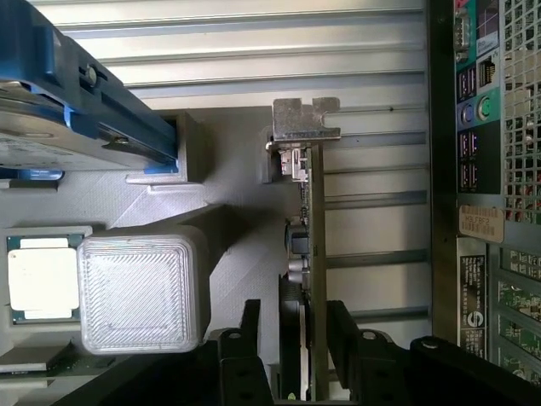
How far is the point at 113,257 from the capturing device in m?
0.076

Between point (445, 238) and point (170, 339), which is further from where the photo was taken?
point (445, 238)

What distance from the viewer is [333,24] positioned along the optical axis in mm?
216

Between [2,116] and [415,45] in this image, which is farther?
[415,45]

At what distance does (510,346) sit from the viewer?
0.619 feet

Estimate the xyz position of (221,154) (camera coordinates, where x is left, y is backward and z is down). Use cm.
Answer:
(3.1, -21.3, -3.0)

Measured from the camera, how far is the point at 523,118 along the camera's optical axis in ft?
0.490

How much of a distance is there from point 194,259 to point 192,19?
0.628ft

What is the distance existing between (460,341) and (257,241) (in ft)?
0.466

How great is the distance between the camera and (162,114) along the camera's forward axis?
170 millimetres

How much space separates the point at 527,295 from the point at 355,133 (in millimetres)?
132

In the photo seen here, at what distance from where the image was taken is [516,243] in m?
0.155

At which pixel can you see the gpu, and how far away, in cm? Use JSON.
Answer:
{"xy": [310, 246], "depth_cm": 14.1}

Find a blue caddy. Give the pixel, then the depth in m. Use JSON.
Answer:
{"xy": [75, 109], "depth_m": 0.081}

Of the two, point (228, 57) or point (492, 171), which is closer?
point (492, 171)

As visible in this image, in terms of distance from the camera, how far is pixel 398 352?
0.107 meters

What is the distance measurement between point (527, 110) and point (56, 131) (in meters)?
0.185

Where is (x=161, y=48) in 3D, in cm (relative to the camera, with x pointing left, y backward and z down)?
(7.0, -21.5, -9.9)

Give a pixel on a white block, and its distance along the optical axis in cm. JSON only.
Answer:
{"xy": [138, 292], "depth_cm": 7.7}

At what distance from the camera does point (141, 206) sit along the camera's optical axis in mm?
213
